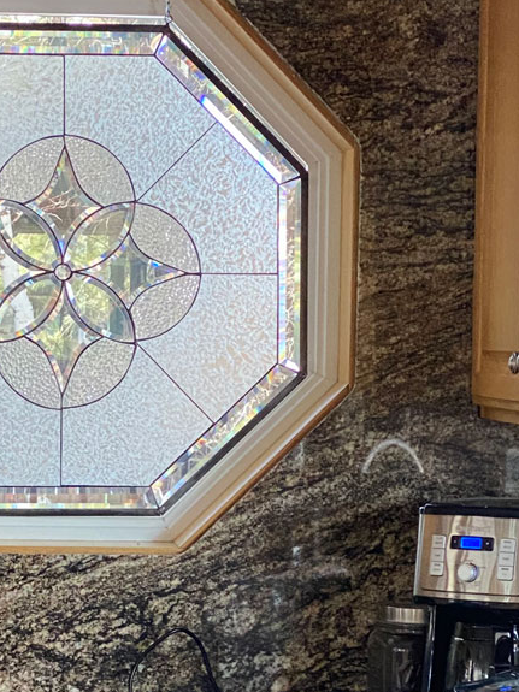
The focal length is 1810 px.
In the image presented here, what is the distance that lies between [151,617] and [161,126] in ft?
2.74

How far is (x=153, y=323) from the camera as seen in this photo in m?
3.11

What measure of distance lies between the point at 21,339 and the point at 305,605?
67 cm

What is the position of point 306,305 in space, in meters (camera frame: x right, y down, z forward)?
(0.08, -0.07, 3.12)

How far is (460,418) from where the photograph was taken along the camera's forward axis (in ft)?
10.2

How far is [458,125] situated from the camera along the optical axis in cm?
311

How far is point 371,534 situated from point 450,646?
1.37ft

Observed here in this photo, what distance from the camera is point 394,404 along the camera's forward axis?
310 centimetres

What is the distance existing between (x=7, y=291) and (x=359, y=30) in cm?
74

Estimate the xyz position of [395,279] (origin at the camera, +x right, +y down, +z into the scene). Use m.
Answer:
(0.23, -0.11, 3.10)

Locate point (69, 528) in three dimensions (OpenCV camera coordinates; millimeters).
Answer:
(-326, 313, 3077)

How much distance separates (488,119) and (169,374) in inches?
26.7

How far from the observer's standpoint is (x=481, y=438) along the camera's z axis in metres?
3.12

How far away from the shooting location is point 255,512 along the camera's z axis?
307 cm

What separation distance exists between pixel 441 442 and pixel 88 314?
64 centimetres

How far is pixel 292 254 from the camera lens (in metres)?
3.14

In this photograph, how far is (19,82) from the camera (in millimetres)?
3080

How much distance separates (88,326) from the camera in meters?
3.10
